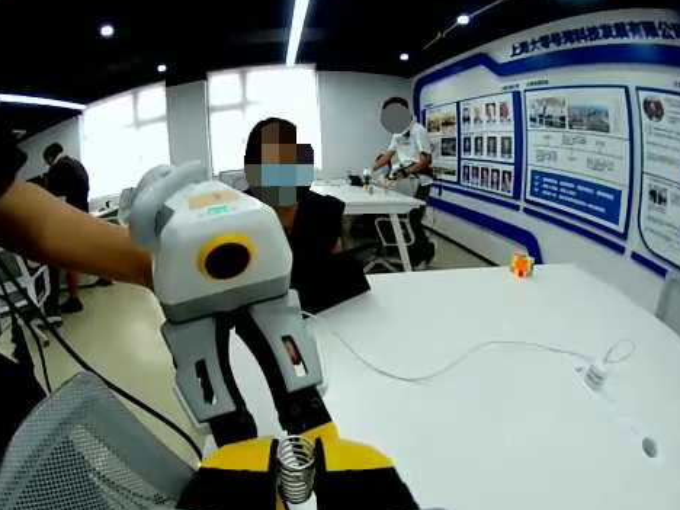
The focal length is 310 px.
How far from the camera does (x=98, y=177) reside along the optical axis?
385.7cm

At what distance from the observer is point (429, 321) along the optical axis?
562mm

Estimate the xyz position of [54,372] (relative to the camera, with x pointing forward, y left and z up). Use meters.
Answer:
(1.299, 1.943, -0.747)

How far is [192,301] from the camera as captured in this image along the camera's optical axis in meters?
0.14

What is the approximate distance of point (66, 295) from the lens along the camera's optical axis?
2.29m

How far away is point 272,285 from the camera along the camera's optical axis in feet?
0.55

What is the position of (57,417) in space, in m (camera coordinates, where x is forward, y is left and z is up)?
(0.135, 0.217, -0.120)

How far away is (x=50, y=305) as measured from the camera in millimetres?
1819

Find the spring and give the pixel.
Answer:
(294, 468)

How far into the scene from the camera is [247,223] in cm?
13.4

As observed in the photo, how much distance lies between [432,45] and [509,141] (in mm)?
1918

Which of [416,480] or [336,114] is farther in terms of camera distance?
[336,114]

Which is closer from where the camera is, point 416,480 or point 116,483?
point 116,483

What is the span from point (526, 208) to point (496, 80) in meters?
1.35

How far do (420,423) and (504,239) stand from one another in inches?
119.82

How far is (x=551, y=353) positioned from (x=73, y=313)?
11.134 feet

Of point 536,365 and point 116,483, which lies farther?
point 536,365

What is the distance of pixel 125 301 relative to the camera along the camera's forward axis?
237.9 cm
